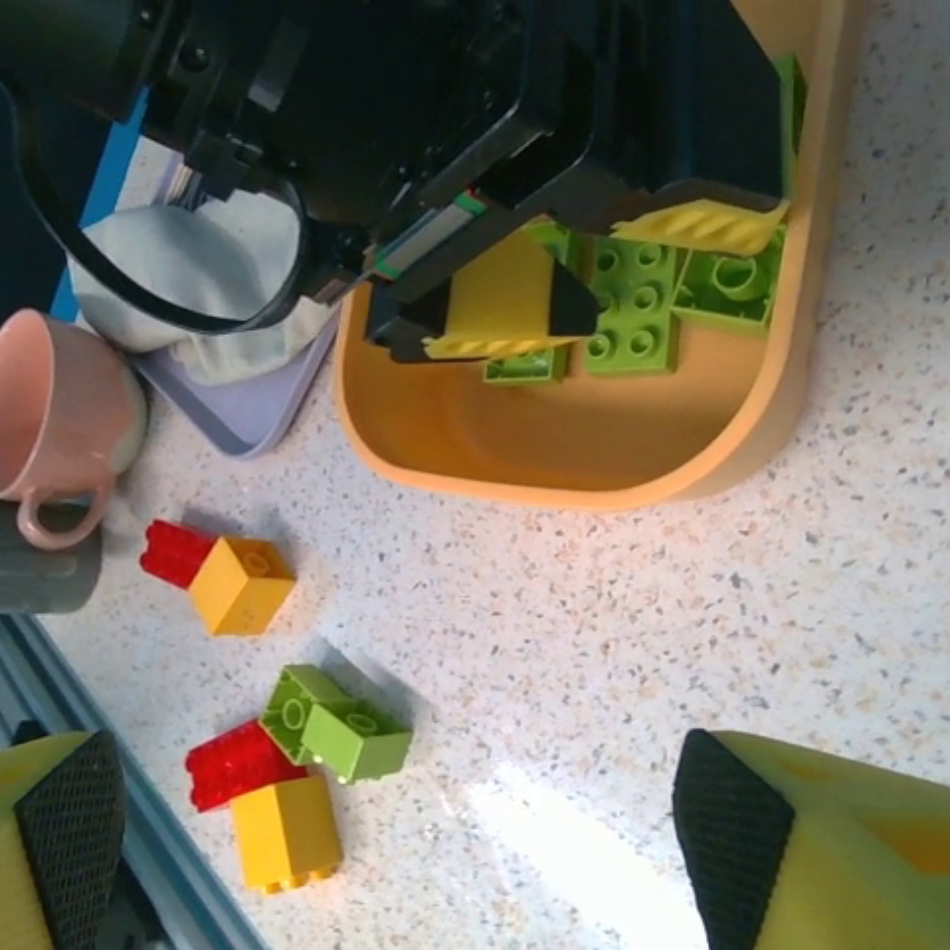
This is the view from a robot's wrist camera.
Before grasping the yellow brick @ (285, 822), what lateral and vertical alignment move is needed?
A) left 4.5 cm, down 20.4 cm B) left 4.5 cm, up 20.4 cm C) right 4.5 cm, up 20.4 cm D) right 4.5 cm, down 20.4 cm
A
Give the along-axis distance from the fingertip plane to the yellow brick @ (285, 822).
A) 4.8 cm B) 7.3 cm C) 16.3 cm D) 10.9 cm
C
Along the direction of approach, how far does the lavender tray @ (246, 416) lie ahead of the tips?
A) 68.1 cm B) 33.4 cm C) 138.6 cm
B
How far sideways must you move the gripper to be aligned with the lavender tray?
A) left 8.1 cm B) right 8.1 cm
A
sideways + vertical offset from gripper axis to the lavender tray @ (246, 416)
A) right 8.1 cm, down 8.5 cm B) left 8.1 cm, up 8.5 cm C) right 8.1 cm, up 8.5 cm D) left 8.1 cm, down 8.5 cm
D
